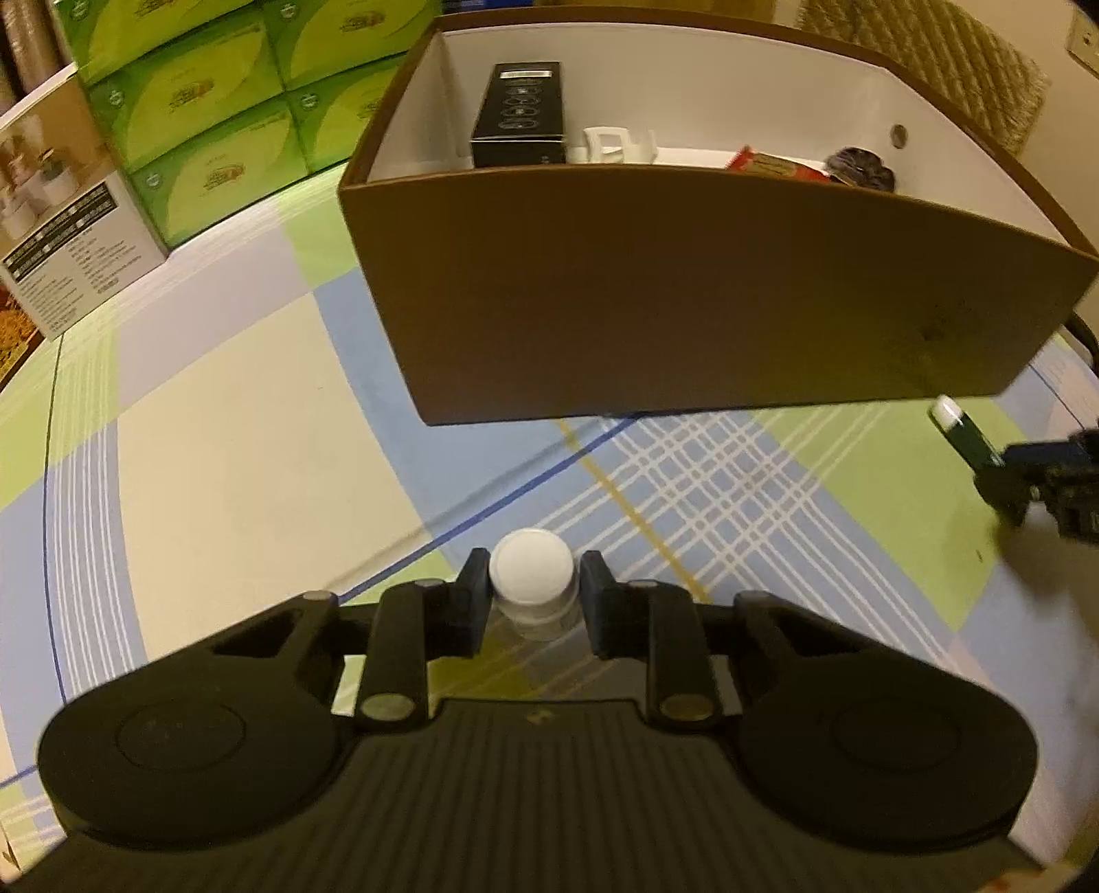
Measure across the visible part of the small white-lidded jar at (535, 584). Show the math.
Physical size ≈ 2.2 cm
Endpoints: (497, 595), (576, 573)
Size in the image = √((576 - 497)² + (595 - 573)²) = 82 px
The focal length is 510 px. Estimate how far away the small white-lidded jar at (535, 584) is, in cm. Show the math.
Distance = focal length · physical size / size in the image = 510 · 2.2 / 82 = 13.7 cm
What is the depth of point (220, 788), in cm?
3.9
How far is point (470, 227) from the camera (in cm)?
13.0
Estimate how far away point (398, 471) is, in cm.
20.7
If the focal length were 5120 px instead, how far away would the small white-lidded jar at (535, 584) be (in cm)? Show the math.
Distance = focal length · physical size / size in the image = 5120 · 2.2 / 82 = 137.4 cm
